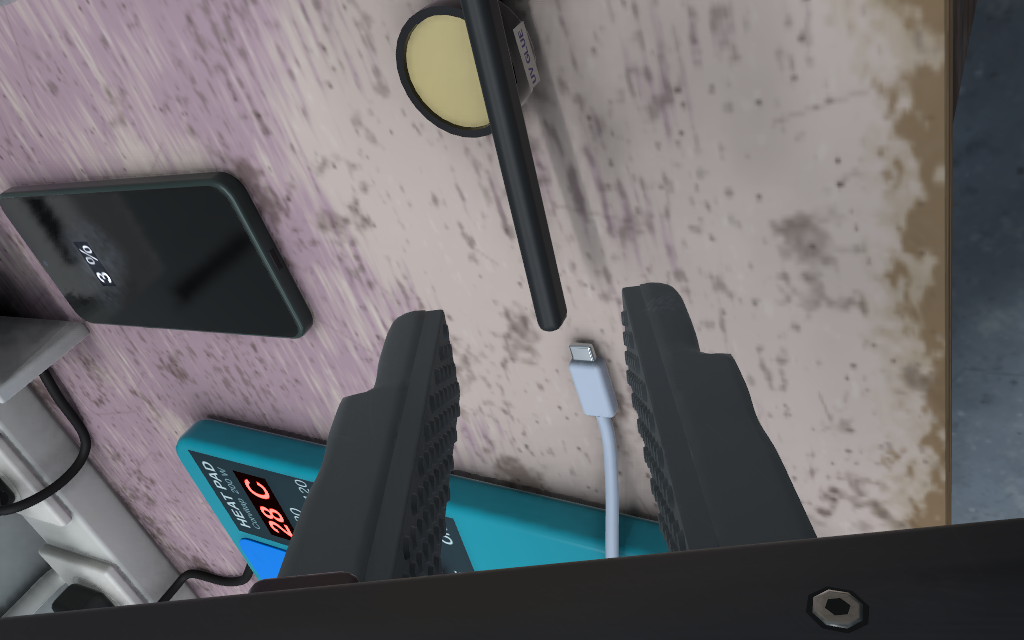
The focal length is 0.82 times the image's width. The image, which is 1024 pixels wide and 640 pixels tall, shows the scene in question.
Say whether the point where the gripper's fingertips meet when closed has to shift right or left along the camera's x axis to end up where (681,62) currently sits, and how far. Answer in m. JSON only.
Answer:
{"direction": "right", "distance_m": 0.036}

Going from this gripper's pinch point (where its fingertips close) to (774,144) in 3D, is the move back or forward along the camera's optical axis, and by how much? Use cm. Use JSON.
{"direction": "forward", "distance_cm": 4.3}

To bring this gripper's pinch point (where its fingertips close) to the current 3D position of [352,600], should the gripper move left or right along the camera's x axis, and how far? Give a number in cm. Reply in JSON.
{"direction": "left", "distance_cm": 1.9}

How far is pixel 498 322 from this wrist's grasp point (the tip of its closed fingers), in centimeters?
13.0

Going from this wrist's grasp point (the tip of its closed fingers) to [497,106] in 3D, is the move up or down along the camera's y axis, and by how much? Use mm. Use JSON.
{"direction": "up", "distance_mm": 56}

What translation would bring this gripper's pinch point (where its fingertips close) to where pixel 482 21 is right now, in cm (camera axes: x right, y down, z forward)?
(-1.2, -7.4, 3.3)

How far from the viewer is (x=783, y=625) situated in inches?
2.62

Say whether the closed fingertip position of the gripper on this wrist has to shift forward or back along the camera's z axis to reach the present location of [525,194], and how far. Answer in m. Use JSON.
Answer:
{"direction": "forward", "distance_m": 0.050}

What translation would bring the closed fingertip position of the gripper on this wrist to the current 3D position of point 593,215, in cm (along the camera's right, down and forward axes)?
(1.9, -3.5, 8.2)

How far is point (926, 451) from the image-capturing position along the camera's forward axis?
0.804 feet

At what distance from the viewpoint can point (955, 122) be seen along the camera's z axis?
91.0cm

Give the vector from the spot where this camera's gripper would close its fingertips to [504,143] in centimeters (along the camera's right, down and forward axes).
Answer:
(-0.7, -4.8, 4.5)

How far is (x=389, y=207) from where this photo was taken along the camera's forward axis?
0.923ft

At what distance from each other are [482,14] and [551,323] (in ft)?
0.265

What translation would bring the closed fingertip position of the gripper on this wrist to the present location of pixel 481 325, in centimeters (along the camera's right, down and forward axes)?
(-1.6, -0.2, 13.4)

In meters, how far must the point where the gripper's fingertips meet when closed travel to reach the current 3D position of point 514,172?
0.063

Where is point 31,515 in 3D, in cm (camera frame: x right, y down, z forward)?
(-31.8, 12.9, 55.7)

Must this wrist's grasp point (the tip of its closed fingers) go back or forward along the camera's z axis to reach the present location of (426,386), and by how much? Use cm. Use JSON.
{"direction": "back", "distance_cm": 2.9}
